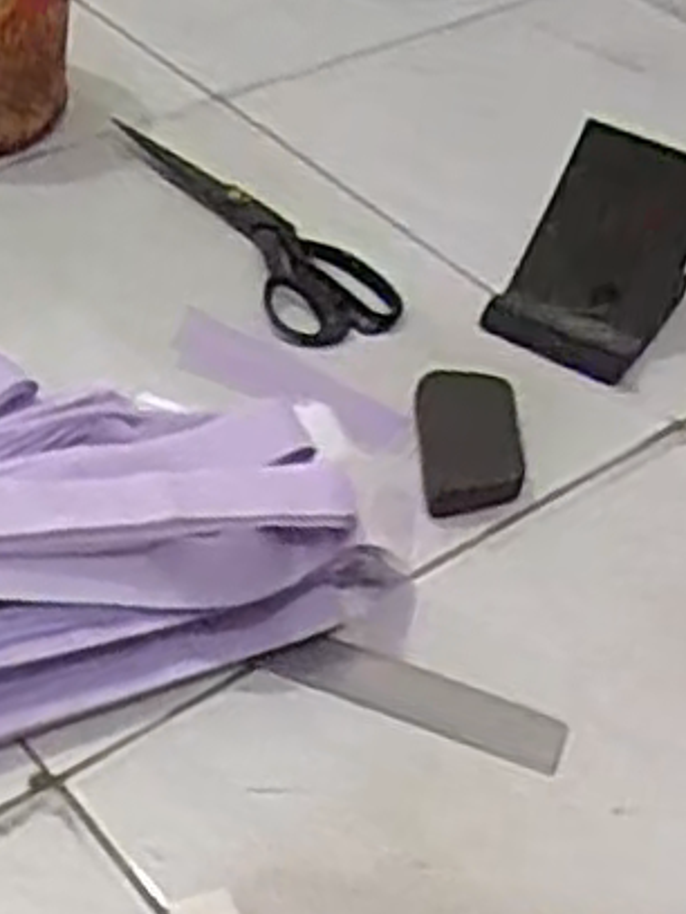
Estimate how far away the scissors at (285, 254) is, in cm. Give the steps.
Edges: (120, 132), (400, 295)
Actual size parallel to the image plane ≈ 19.4 cm
Apparent size = √((400 − 120)² + (295 − 132)²) = 324 px
Focal length ≈ 1390 px
Depth = focal length × actual size ÷ apparent size = 1390 × 19.4 ÷ 324 = 83.2 cm
